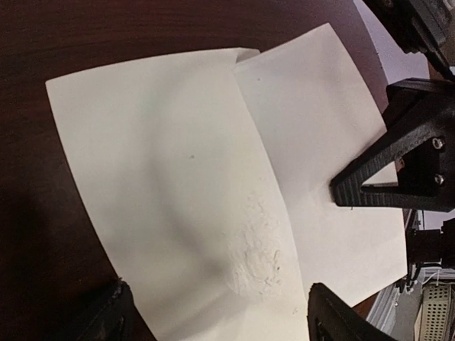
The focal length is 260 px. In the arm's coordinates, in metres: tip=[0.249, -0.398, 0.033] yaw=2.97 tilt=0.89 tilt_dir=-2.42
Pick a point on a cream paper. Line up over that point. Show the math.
Cream paper: pixel (157, 180)
Going straight down, the gripper lands at: (187, 286)
Gap right in the picture ≈ -0.017 m
Gap up in the picture ≈ 0.050 m
Picture right, in the arm's axes = (cos(yaw), sin(yaw)) = (cos(2.97), sin(2.97)) = (-0.985, 0.171)
Picture up, in the arm's axes = (-sin(yaw), cos(yaw)) = (-0.171, -0.985)
Move = gap right × picture right + gap up × picture up = -0.017 × (-0.985, 0.171) + 0.050 × (-0.171, -0.985) = (0.008, -0.052) m
Target = tip + move = (0.249, -0.398) + (0.008, -0.052) = (0.257, -0.450) m
Length of the move = √(0.008² + (-0.052)²) = 0.053 m
Lined up before moving (within 0.02 m)? 0.053 ≥ 0.02, so no
